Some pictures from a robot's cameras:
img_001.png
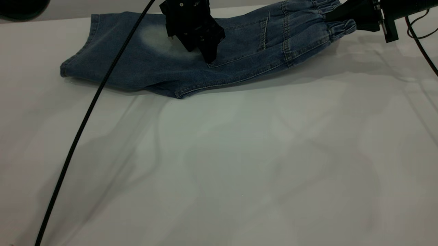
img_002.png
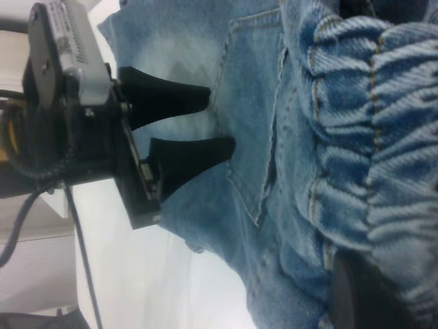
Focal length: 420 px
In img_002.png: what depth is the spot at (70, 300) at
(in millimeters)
3465

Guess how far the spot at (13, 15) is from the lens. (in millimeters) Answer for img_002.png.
926

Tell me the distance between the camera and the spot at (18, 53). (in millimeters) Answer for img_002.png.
981

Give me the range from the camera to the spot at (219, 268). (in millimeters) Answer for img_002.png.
403

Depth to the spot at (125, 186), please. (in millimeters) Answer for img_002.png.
253

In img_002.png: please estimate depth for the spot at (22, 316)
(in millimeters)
3174

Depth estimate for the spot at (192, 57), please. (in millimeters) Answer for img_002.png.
360

